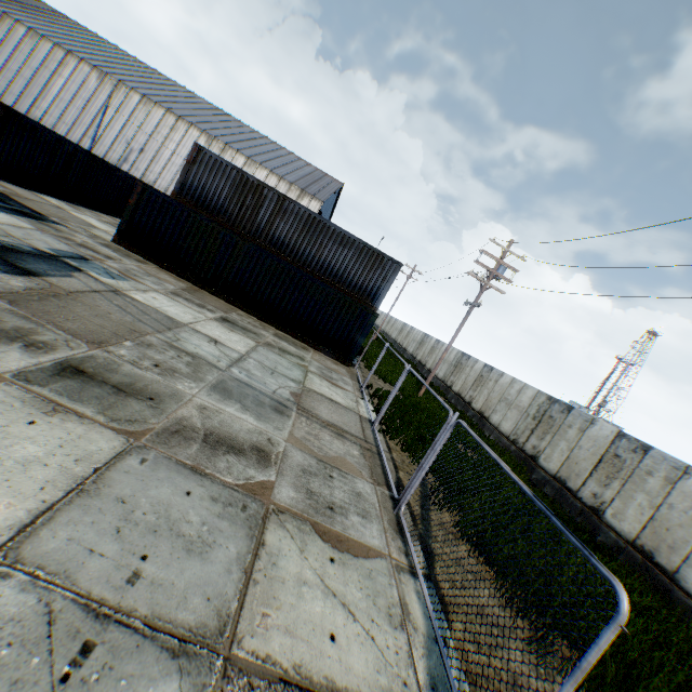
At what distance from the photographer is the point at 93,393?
512 centimetres

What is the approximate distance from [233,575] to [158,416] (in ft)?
9.31

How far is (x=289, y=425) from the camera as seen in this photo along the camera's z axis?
7.54 m

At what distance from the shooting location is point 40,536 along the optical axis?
9.75 feet

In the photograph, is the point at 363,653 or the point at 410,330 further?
the point at 410,330

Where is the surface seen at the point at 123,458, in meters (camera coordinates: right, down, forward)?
(-2.73, 1.39, 4.25)

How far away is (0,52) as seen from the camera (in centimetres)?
3712

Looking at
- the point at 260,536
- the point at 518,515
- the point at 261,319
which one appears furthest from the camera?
the point at 261,319

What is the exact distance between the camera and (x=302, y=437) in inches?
289

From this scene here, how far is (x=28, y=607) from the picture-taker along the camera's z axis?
2.51m

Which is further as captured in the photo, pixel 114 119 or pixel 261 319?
pixel 114 119

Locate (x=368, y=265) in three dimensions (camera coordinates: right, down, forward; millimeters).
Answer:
(1200, -4362, 18734)

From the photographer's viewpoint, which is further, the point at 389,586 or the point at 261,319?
the point at 261,319

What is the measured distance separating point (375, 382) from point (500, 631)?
43.5 ft

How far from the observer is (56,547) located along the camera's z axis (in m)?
2.96

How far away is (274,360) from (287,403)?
318cm

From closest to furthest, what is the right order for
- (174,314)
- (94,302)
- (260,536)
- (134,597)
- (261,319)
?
(134,597), (260,536), (94,302), (174,314), (261,319)

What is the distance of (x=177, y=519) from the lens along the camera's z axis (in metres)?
3.85

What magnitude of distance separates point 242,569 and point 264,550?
0.40 m

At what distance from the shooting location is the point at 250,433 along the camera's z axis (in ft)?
21.0

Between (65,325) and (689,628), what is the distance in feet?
48.1

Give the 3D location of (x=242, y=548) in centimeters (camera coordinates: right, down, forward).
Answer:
(-118, 231, 394)

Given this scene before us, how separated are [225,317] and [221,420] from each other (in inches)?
317
